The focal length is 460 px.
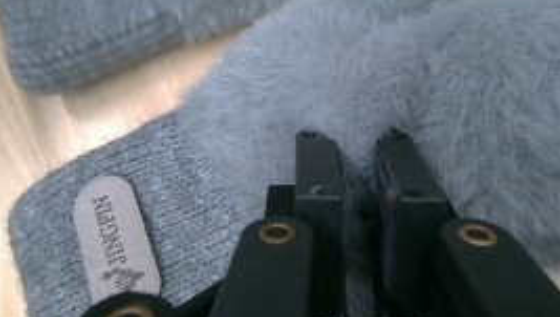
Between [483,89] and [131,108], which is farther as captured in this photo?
[131,108]

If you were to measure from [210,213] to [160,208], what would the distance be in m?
0.01

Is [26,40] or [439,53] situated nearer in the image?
[439,53]

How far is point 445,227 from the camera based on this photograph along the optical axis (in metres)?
0.07

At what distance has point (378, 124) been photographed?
87 millimetres

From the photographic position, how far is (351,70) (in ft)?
0.29

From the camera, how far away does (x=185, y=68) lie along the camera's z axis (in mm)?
186

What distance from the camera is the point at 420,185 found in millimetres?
72

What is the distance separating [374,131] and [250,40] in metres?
0.04

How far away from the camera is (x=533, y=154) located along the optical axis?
80 mm

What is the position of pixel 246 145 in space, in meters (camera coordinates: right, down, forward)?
(-0.007, -0.003, 0.095)

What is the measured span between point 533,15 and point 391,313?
0.06 m

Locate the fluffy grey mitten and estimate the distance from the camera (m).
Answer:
(531,85), 0.080 m

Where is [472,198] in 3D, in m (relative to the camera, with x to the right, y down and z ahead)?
(0.036, 0.007, 0.084)

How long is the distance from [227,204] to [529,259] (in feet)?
0.19

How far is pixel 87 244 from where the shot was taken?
0.10 m

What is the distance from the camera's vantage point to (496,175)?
3.23 inches

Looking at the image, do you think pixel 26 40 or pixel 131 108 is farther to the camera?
pixel 131 108
